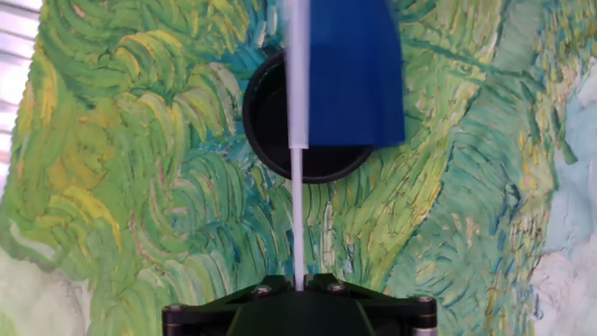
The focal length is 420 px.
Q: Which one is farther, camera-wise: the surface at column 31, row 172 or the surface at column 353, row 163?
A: the surface at column 31, row 172
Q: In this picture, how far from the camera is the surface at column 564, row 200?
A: 0.378 m
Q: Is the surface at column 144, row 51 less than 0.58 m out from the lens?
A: yes
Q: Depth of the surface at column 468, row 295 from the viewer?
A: 0.368 m
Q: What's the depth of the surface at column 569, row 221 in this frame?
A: 0.379 m
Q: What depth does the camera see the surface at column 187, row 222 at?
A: 0.345 m
